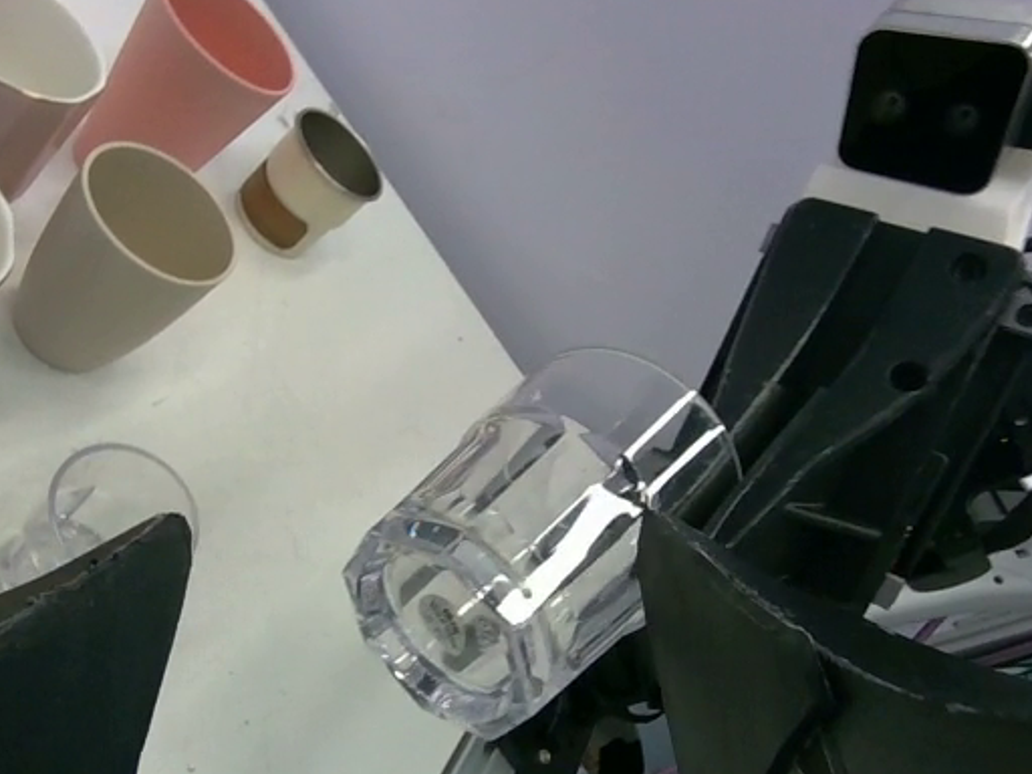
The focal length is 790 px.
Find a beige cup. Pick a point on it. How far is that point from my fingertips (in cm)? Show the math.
Where the fingertips would meet: at (404, 565), depth ≈ 14.8 cm
Beige cup: at (93, 313), depth ≈ 36.3 cm
Ahead = object depth − fingertip depth = 36.3 − 14.8 = 21.5 cm
Right of the fingertips ≈ -15.6 cm
Down from the fingertips ≈ -8.1 cm
Straight-line distance = √(ahead² + right² + down²) = √(21.5² + (-15.6)² + (-8.1)²) = 27.8 cm
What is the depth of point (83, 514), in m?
0.376
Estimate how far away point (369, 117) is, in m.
0.809
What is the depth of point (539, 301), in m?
0.807
